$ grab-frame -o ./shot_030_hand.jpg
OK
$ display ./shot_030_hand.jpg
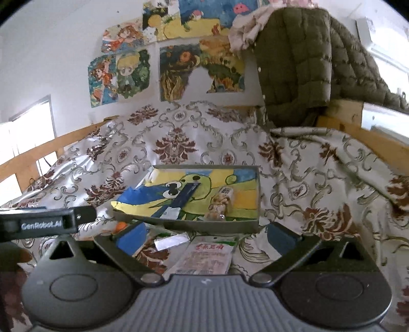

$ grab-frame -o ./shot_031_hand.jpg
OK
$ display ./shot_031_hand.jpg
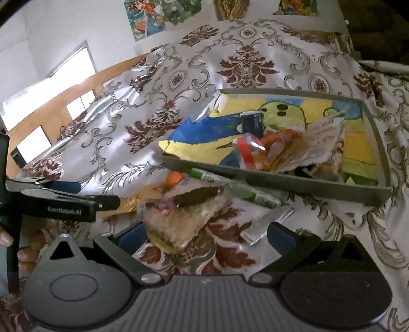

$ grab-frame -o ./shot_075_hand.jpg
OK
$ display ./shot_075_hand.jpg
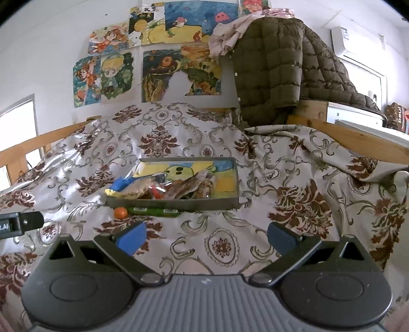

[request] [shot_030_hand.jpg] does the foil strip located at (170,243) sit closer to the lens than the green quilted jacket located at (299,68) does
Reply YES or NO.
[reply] YES
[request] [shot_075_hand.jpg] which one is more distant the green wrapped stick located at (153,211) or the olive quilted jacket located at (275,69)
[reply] the olive quilted jacket
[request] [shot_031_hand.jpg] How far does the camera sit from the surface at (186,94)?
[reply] 46.8 cm
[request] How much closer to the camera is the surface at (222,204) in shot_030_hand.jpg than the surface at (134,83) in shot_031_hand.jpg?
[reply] 12.7 cm
